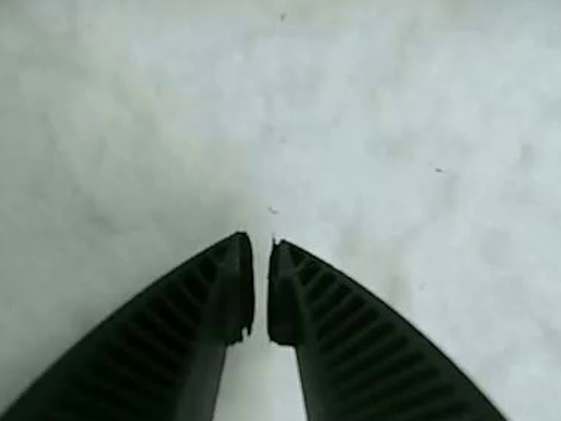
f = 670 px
(1) What distance separates the surface at (527, 288) from the camera in cm?
Solution: 18.4
(2) How far is it from the surface at (442, 294) over to the surface at (527, 288) in cm?
Solution: 2.4
(3) how far apart the surface at (549, 105) and the surface at (340, 221)
(Unit: cm)
Solution: 6.7
(4) Depth to the surface at (442, 294), please. (Unit: cm)
Solution: 18.2
(5) I want to know how far the surface at (476, 126) is from the surface at (8, 297). (Unit: cm)
Solution: 12.7
(6) In this picture, how far from the camera is the surface at (476, 126) in cm?
Solution: 18.2
(7) Please tell me the depth of the surface at (340, 221) as seen from the camera. (Unit: cm)
Solution: 17.7
(8) Looking at this photo, what's the depth of the surface at (516, 256) in cm?
Solution: 18.3
